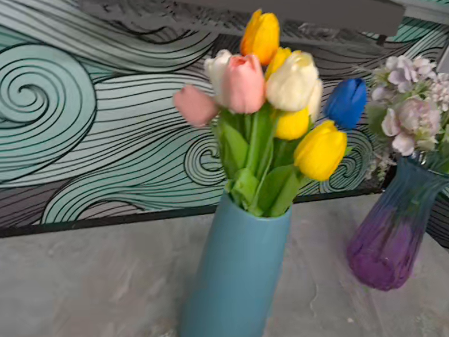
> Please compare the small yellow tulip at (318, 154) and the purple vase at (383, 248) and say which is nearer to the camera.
Should be the small yellow tulip.
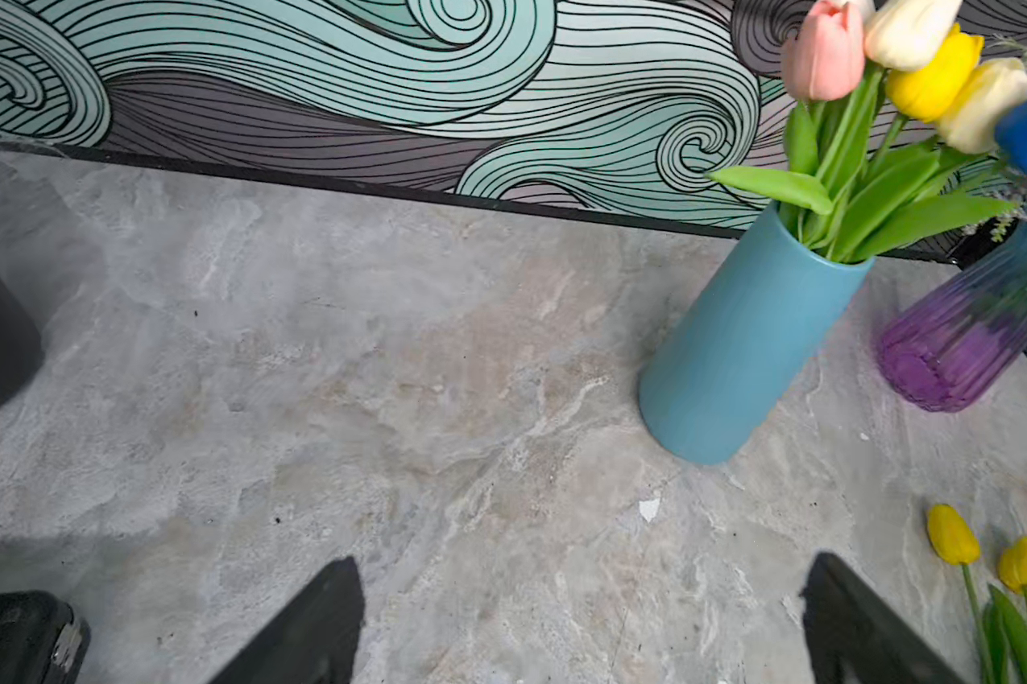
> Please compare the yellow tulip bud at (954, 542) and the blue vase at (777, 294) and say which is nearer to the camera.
Should be the blue vase.
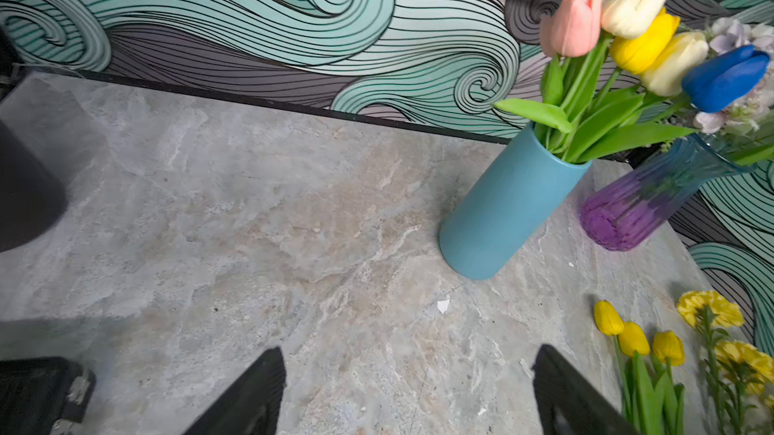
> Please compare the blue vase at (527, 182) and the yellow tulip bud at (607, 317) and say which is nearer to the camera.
Should be the blue vase.
